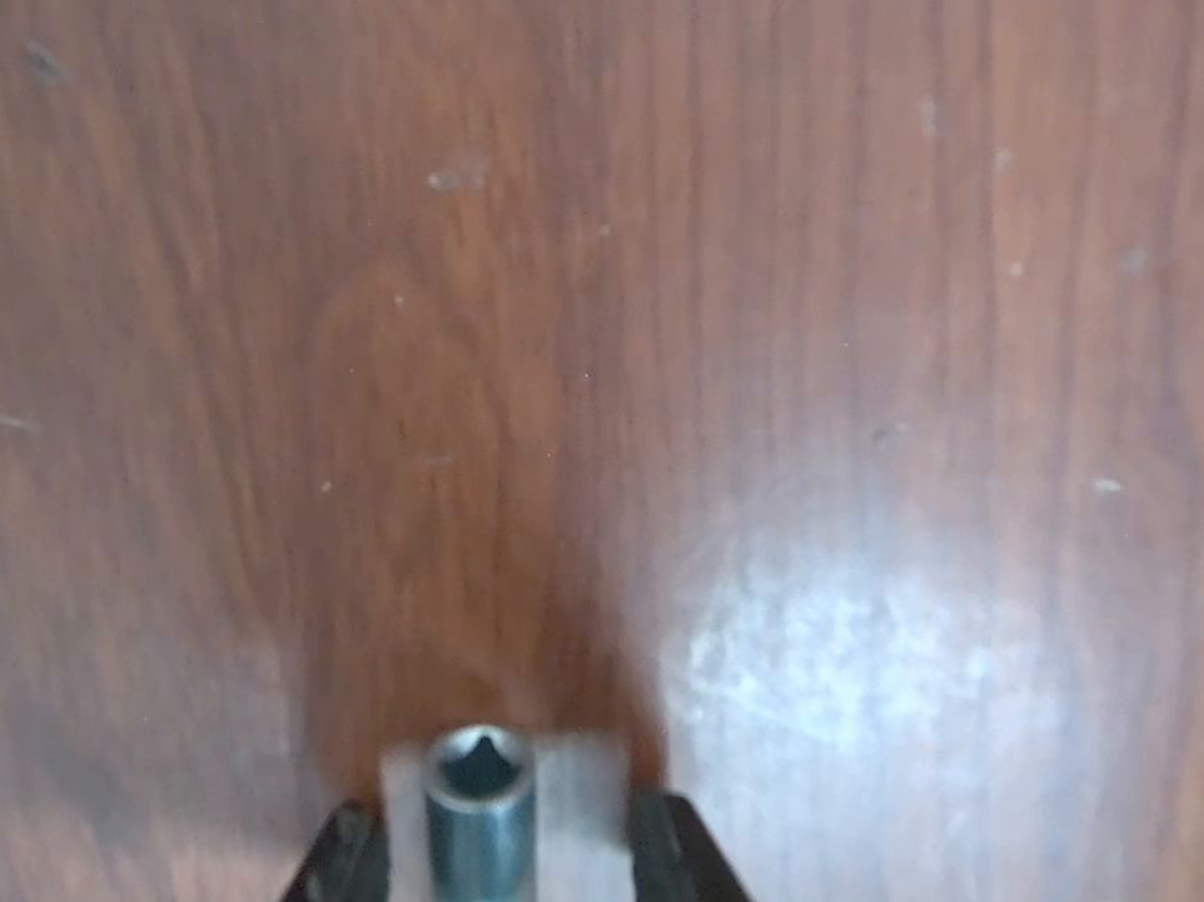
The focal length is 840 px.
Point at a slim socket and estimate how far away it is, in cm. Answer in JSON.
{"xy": [478, 825], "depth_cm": 9.0}
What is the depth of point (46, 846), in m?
0.100
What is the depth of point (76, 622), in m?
0.092
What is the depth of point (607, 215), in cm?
8.2
